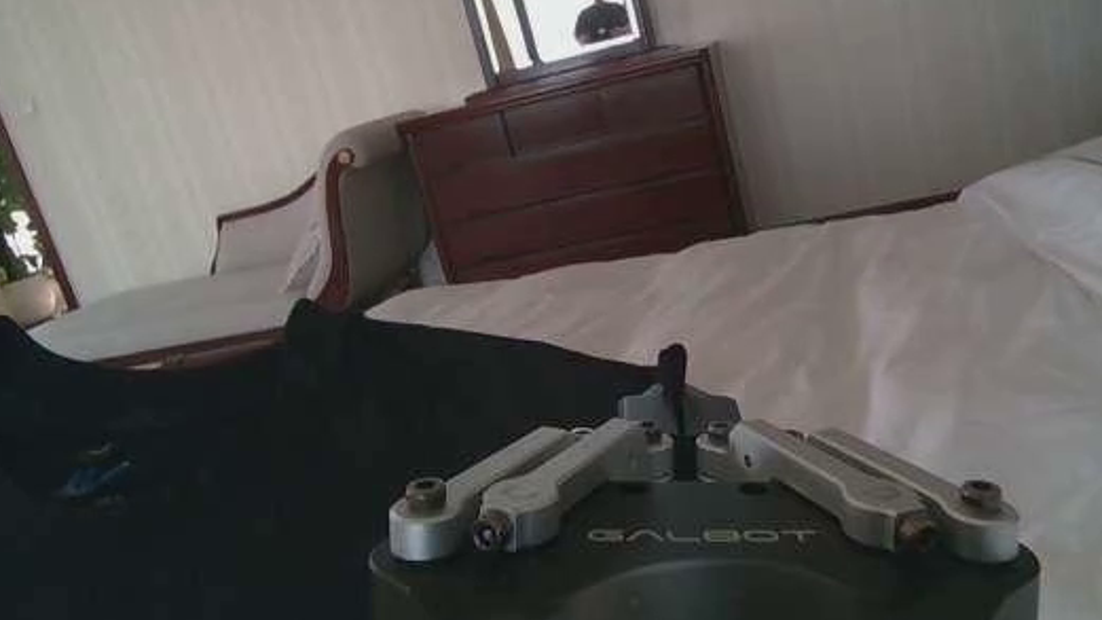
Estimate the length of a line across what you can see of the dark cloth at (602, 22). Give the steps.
True size ≈ 20.8 cm
Edge pixels: (576, 22), (629, 22)
Size in pixels = 629 - 576 = 53 px
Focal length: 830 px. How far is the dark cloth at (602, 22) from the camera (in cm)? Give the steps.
Distance = focal length × true size / size in pixels = 830 × 20.8 / 53 = 325.7 cm
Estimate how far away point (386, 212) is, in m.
3.080
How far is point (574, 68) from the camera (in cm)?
320.5
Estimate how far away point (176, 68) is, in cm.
358.2
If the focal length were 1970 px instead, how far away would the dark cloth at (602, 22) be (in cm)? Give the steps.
Distance = focal length × true size / size in pixels = 1970 × 20.8 / 53 = 773.1 cm
